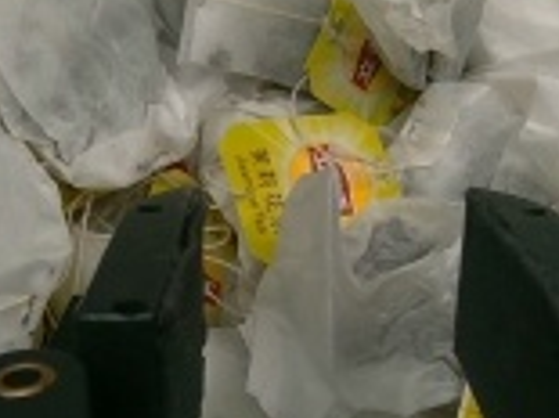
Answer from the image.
Q1. I want to know how far point (376, 55) is from the camera.
A1. That's 160 millimeters.

Q2. Is distance camera to point (124, 45) smaller than 80 millimeters?
A2. No.

Q3. What's the camera depth reading for point (286, 293)?
A3. 116 millimeters, roughly.

Q4. Next, the distance between point (449, 228) and point (124, 45).
A4. Straight line: 65 millimeters.

Q5. quick q: point (449, 228) farther from cam than point (261, 88)?
A5. No.

